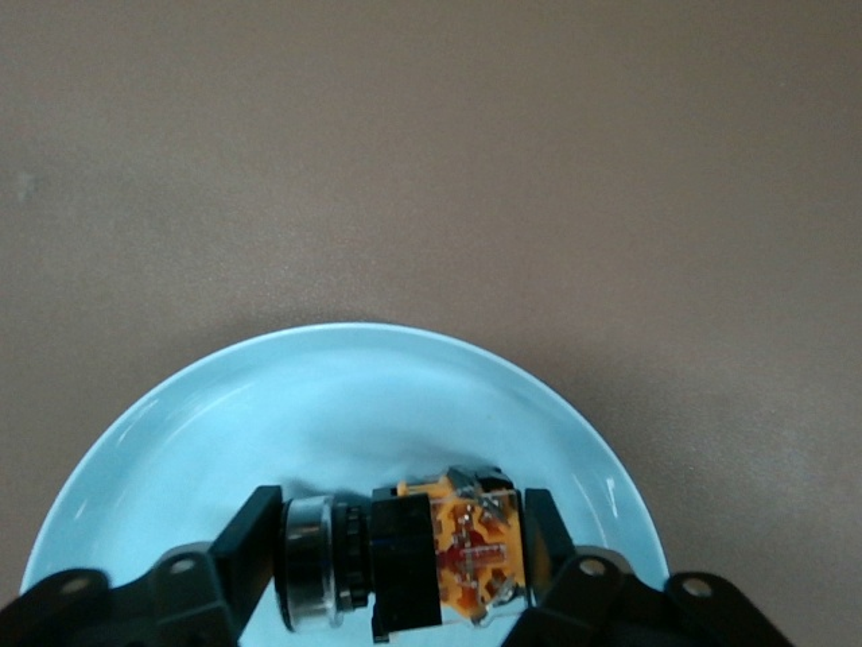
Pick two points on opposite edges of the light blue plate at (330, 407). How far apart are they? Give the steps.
True size ≈ 14.8 cm
Edges: (86, 456), (612, 454)
Size in pixels = √((612 − 86)² + (456 − 454)²) = 526 px
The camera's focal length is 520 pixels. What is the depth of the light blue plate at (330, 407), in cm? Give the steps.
Distance from the camera = focal length × true size ÷ size in pixels = 520 × 14.8 ÷ 526 = 14.6 cm
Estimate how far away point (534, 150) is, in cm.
17.0
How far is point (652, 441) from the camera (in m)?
0.170
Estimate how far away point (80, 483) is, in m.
0.143
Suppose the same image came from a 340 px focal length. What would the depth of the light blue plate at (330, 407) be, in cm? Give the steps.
Distance from the camera = focal length × true size ÷ size in pixels = 340 × 14.8 ÷ 526 = 9.6 cm
